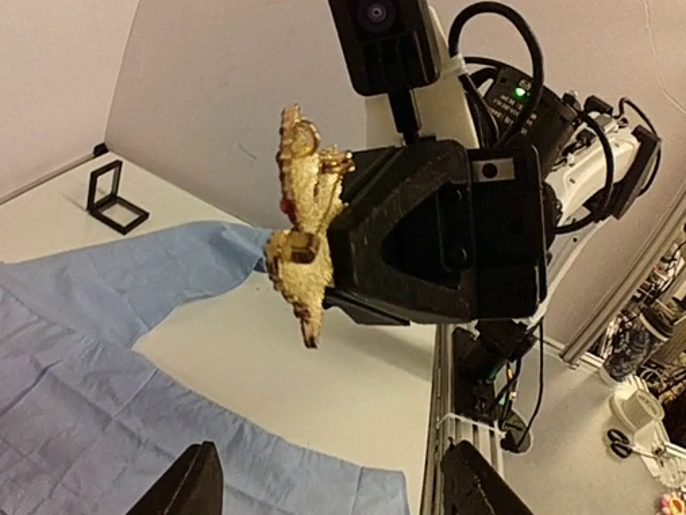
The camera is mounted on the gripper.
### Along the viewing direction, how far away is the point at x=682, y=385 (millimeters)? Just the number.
2201

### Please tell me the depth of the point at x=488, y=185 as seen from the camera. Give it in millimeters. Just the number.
176

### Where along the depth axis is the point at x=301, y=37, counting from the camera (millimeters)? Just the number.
691

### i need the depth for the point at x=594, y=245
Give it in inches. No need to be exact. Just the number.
30

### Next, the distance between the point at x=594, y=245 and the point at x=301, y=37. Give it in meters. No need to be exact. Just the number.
0.63

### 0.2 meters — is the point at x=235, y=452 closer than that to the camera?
no

